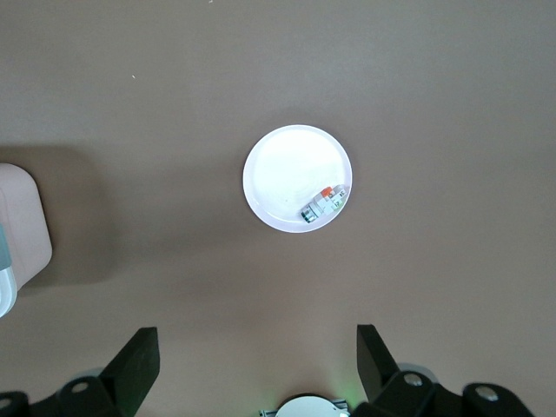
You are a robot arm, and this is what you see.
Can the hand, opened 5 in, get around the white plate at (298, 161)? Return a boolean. false
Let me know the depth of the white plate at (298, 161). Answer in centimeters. 57.2 cm
